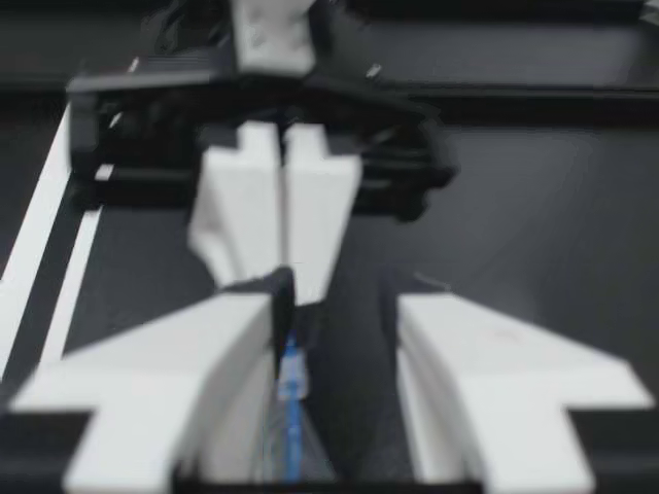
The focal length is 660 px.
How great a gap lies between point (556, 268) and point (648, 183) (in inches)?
4.90

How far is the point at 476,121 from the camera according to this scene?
52.6cm

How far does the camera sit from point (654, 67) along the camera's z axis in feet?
1.971

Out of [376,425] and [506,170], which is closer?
[376,425]

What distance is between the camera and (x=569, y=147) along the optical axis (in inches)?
20.13

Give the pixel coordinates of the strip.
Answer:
[292,432]

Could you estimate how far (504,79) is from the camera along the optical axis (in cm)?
57.5

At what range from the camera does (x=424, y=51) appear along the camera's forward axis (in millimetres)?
597

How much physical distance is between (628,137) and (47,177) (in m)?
0.442

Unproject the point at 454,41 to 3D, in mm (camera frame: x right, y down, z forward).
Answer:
(120, -201, 612)

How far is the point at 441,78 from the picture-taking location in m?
0.571

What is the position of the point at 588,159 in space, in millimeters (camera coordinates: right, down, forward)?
(202, -75, 504)

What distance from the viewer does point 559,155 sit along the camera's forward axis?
504 mm

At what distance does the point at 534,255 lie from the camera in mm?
435

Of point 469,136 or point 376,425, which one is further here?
point 469,136

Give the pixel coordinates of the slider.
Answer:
[290,376]

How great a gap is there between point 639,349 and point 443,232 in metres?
0.140

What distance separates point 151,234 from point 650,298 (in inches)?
12.70
